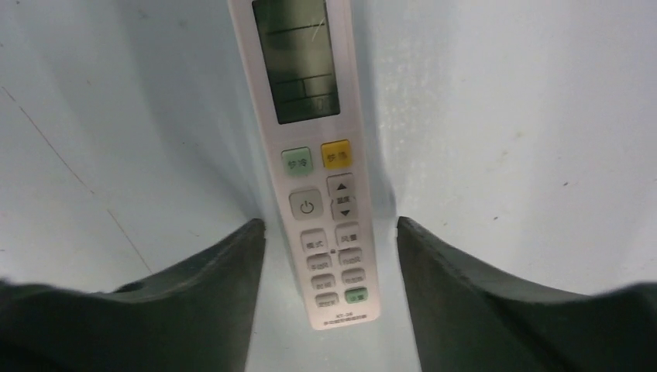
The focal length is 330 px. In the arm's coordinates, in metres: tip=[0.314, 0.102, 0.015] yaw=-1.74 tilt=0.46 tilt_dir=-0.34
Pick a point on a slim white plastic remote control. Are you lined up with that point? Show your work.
Slim white plastic remote control: pixel (321, 194)
Going straight down, the gripper lands at: (329, 225)
Offset right in the picture ~ -0.005 m
Offset up in the picture ~ 0.023 m
Picture right, in the arm's axes = (cos(yaw), sin(yaw)) = (cos(-1.74), sin(-1.74)) = (-0.168, -0.986)
Picture up, in the arm's axes = (-sin(yaw), cos(yaw)) = (0.986, -0.168)
Move = offset right * picture right + offset up * picture up = -0.005 * (-0.168, -0.986) + 0.023 * (0.986, -0.168) = (0.024, 0.001) m
Goal = tip + move = (0.314, 0.102) + (0.024, 0.001) = (0.338, 0.103) m
Distance to move = sqrt(0.024**2 + 0.001**2) = 0.024 m
Lined up (within 0.02 m)? 0.024 >= 0.02, so no
